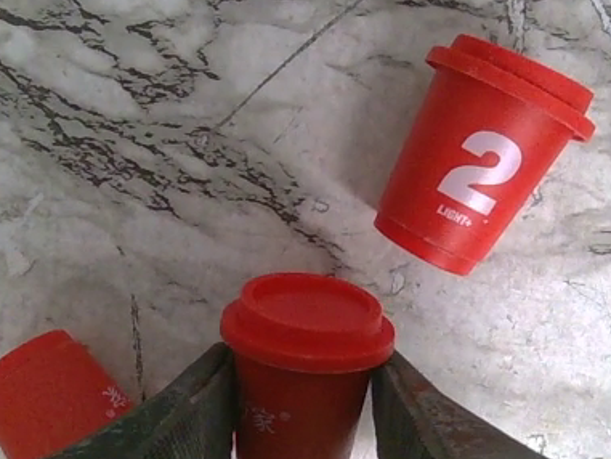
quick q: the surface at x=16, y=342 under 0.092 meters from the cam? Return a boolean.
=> false
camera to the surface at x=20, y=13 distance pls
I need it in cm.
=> 14.7
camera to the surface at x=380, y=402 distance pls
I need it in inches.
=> 4.8
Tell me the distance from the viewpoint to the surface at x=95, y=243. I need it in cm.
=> 14.9
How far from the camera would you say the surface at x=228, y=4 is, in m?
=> 0.147
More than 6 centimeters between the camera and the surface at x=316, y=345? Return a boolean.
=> true
